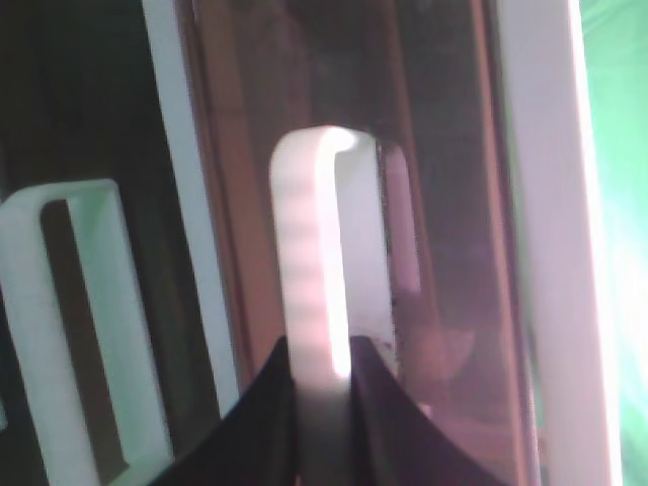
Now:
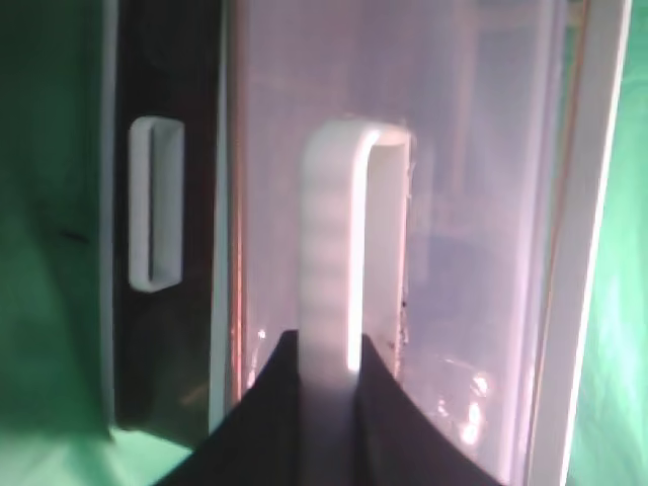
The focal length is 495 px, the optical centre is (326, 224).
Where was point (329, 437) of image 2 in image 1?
moved
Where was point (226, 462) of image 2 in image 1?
on the gripper
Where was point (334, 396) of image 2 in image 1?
moved
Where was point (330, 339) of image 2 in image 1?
moved
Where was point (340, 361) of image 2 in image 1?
moved
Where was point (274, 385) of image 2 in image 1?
on the gripper
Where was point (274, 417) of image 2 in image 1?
on the gripper
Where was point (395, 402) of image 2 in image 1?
on the gripper
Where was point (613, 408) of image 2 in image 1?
out of view
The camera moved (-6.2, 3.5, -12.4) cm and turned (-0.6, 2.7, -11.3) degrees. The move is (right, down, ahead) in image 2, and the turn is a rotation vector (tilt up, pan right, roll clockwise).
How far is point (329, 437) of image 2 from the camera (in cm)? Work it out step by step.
In image 1: it moved, so can't triangulate
Estimated depth: about 9.4 cm
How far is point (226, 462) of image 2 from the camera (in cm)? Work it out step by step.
In image 1: it moves with the camera, so can't triangulate
Estimated depth: about 6.8 cm
